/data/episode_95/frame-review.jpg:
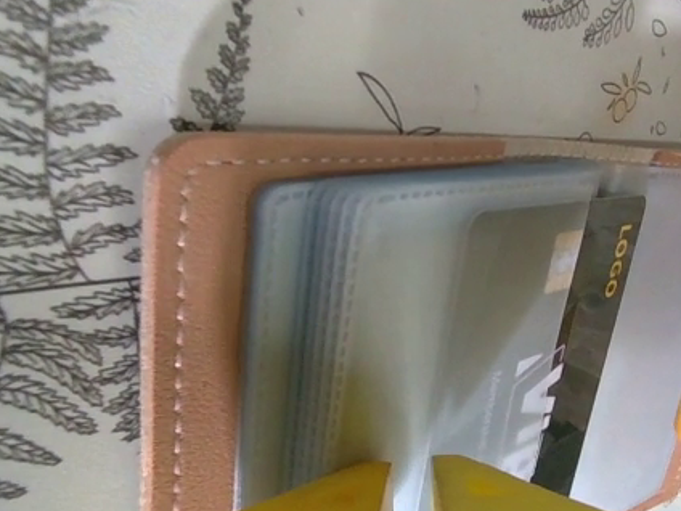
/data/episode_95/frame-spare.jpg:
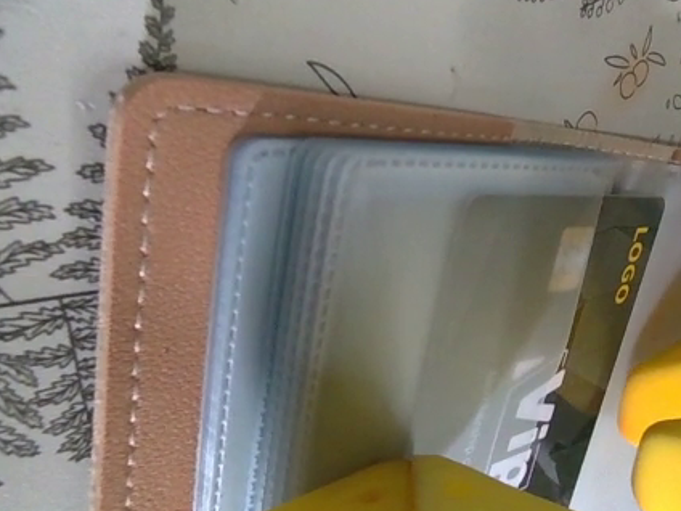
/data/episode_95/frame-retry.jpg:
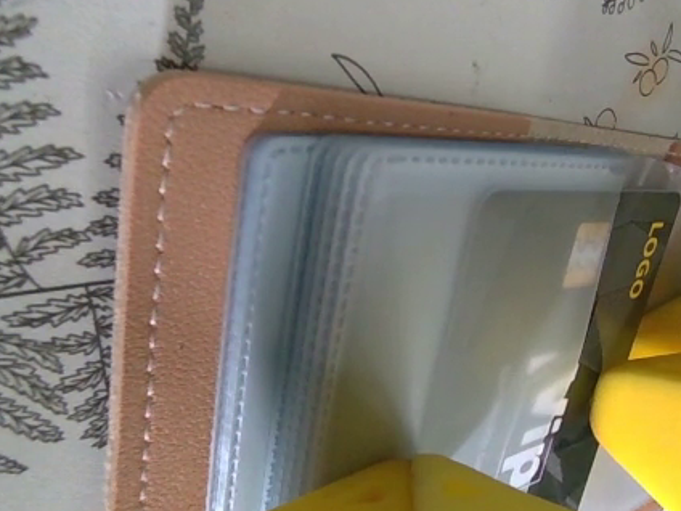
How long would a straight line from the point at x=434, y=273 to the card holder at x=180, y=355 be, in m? 0.032
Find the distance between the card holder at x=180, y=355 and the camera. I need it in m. 0.073
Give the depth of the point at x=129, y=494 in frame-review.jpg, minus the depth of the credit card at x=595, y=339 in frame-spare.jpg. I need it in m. -0.030
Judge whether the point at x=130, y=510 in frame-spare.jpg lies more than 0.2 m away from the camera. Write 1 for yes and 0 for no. 0
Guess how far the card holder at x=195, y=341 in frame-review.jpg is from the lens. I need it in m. 0.077
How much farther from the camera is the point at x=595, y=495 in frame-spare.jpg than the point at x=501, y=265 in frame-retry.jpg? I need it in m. 0.052
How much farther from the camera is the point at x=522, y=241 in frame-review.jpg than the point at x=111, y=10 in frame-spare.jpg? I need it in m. 0.040
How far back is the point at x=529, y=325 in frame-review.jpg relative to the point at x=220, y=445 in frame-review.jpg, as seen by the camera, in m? 0.026
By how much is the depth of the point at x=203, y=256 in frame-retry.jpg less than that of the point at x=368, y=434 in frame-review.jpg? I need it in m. 0.021
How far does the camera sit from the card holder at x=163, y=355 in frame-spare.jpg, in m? 0.073
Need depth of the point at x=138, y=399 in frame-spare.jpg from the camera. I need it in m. 0.073
